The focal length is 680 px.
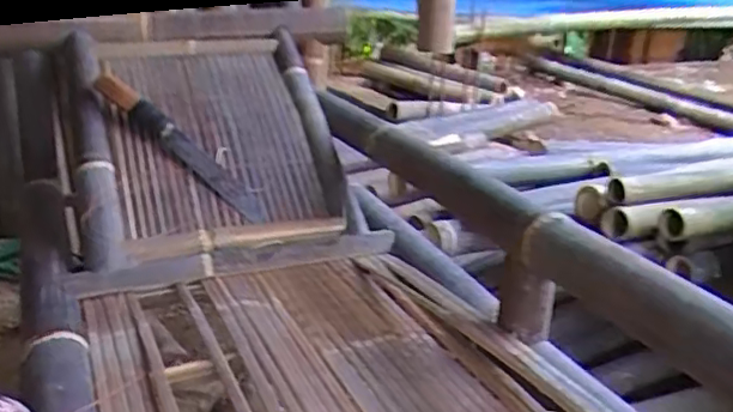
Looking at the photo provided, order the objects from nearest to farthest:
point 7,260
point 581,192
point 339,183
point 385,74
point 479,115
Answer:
point 339,183
point 581,192
point 7,260
point 479,115
point 385,74

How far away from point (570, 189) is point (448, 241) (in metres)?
0.366

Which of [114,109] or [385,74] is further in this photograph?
[385,74]

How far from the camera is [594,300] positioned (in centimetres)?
66.7

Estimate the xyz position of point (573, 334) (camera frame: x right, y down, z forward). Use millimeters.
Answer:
(381, 237, 1250)

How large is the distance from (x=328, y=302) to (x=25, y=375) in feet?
1.168

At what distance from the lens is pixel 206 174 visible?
1003mm

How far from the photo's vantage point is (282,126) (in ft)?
3.574

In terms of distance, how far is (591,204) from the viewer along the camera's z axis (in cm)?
130.8

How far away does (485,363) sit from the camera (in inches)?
29.87

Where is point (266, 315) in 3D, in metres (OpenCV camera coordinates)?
(-0.123, 0.134, 0.831)

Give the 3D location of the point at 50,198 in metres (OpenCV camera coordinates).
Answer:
(-0.507, -0.013, 1.089)

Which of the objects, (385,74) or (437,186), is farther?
(385,74)

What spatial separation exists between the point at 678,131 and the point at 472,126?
40.32 inches

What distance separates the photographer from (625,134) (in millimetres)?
2537

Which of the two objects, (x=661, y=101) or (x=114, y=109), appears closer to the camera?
(x=114, y=109)

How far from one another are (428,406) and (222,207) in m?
0.448

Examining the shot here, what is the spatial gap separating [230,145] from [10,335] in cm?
59.2

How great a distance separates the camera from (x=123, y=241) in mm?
934

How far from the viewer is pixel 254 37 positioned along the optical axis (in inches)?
44.66

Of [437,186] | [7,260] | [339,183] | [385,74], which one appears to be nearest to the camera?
[437,186]

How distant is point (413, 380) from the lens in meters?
0.727

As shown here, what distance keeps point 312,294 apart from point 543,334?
299mm
